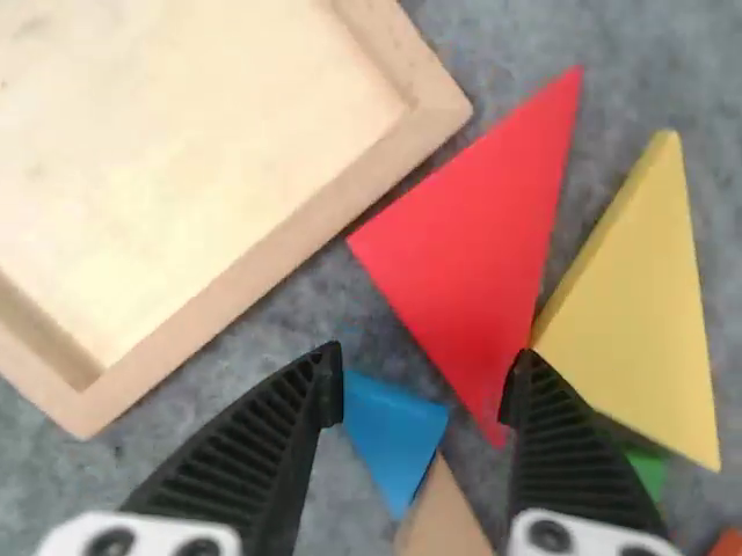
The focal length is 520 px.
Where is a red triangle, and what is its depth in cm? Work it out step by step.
Pixel: (455, 255)
Endpoints: (370, 220), (544, 257)
Size in pixels = sqrt((544 - 370)^2 + (257 - 220)^2) = 178 px
True size ≈ 4.4 cm
Depth = focal length * true size / size in pixels = 520 * 4.4 / 178 = 12.9 cm
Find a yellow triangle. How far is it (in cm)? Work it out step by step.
Pixel: (619, 327)
Endpoints: (538, 318), (701, 299)
Size in pixels = sqrt((701 - 538)^2 + (318 - 299)^2) = 164 px
True size ≈ 4.2 cm
Depth = focal length * true size / size in pixels = 520 * 4.2 / 164 = 13.3 cm
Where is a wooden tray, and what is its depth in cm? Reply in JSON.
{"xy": [191, 144], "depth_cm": 12.1}
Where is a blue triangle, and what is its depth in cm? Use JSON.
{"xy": [395, 429], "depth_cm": 13.2}
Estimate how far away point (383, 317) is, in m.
0.14
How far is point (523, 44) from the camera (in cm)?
12.7
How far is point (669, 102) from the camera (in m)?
0.13
